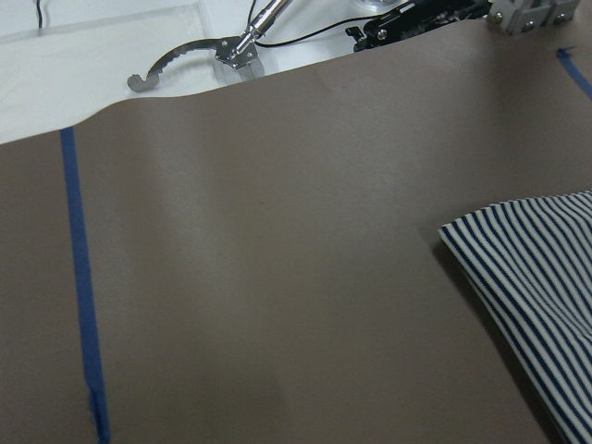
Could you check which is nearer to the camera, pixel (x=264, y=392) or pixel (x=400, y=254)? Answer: I'd say pixel (x=264, y=392).
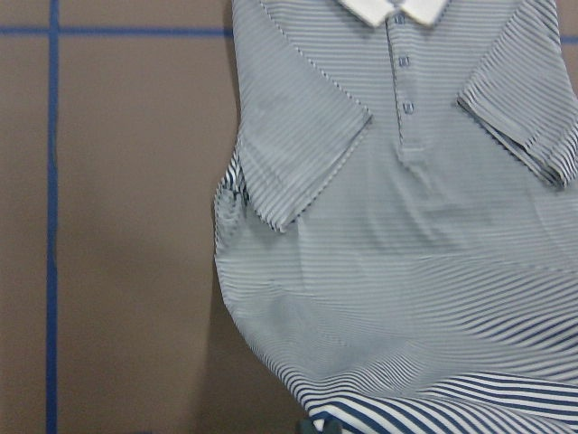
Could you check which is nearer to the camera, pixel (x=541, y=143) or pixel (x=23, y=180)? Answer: I'd say pixel (x=23, y=180).
